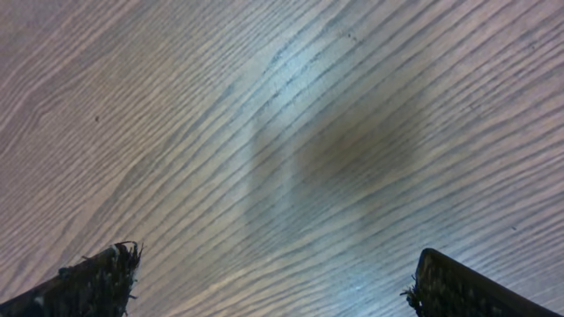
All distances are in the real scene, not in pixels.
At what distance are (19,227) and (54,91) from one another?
0.451ft

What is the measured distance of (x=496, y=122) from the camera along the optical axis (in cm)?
18.3

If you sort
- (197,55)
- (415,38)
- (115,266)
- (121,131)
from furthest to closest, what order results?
(121,131) > (197,55) > (415,38) > (115,266)

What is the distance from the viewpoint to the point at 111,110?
228 millimetres

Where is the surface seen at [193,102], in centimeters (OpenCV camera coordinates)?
(-6.5, -4.1, 21.5)

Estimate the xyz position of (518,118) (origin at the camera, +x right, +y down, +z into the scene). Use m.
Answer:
(0.152, -0.025, 0.180)

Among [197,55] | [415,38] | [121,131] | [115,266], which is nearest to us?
[115,266]

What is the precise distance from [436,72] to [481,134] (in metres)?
0.050

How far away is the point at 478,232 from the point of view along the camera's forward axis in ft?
0.646

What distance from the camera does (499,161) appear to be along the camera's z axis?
187 millimetres

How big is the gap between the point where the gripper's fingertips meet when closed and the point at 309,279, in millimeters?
146

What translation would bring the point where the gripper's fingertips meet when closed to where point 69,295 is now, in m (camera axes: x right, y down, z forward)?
(-0.047, -0.003, -0.031)

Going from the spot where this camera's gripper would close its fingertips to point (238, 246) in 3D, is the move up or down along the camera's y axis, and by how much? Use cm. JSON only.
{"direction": "down", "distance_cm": 3.7}

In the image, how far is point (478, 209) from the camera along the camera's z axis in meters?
0.194

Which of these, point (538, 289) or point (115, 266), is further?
point (538, 289)

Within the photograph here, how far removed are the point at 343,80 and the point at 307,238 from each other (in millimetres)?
119

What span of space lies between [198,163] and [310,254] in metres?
0.112

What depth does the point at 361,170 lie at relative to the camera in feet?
0.666

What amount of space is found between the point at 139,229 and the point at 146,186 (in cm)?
4.0

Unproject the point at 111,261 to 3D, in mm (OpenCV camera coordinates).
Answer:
(-47, 29, 79)

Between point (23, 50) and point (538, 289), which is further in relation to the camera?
point (23, 50)

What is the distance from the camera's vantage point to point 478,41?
177 mm

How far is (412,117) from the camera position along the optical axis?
0.191 meters

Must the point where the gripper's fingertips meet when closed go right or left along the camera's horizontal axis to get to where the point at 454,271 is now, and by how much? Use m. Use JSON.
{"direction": "right", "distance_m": 0.047}

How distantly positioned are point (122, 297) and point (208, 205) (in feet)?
0.477

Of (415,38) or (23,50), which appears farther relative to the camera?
(23,50)

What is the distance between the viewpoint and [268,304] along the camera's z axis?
0.773 feet
